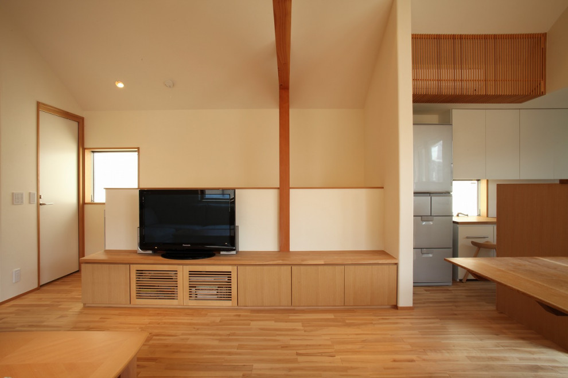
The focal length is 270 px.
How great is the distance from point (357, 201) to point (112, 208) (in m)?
2.99

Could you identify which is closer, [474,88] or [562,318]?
[562,318]

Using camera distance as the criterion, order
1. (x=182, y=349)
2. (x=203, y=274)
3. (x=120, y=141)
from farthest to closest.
(x=120, y=141), (x=203, y=274), (x=182, y=349)

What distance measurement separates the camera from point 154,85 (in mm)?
3725

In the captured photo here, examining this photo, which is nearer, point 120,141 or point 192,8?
point 192,8

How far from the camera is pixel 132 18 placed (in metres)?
2.99

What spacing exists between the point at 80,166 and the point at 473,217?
20.1 ft

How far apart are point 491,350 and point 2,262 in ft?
16.0

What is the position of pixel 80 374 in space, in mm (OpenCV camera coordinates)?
(-986, 902, 1294)

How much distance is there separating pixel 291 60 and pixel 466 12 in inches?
81.1

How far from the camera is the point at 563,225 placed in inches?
94.0

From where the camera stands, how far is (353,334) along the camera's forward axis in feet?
7.73

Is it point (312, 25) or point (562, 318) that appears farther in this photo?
point (312, 25)

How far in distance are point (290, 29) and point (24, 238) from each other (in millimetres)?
3861

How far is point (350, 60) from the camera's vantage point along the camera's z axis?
338 cm

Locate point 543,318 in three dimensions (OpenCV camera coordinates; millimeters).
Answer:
(2285, 1141, 2355)

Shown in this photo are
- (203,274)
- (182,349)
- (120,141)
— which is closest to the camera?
(182,349)

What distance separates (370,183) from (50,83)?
4562mm

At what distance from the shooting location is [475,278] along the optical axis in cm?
371

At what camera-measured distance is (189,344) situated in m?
2.23

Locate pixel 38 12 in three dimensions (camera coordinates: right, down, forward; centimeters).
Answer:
(-277, -200, 301)

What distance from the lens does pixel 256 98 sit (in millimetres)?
3941

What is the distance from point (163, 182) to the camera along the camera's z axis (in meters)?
4.19
